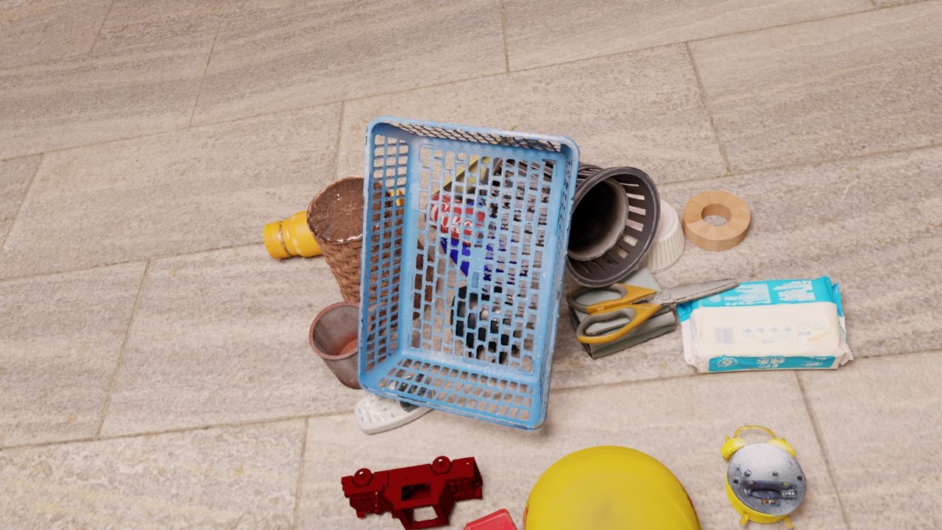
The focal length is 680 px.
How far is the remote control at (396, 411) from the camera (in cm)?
93.7
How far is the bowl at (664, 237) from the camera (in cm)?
99.9
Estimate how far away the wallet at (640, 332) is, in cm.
94.2
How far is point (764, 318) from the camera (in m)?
0.848
